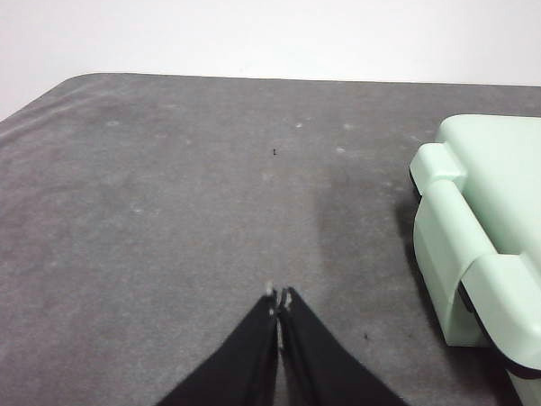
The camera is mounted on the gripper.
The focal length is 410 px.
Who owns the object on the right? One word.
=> Unknown
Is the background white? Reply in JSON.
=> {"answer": "yes"}
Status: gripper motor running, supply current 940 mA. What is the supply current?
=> The supply current is 940 mA.
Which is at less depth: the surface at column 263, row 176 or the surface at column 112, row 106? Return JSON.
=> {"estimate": "surface at column 263, row 176"}
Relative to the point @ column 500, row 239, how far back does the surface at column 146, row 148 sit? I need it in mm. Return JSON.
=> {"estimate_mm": 249}
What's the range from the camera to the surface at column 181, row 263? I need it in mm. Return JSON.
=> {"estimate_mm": 306}
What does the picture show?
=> A dark grey surface with a pale green, rounded object at the right, a white background behind, and dark gripper fingers at the bottom.
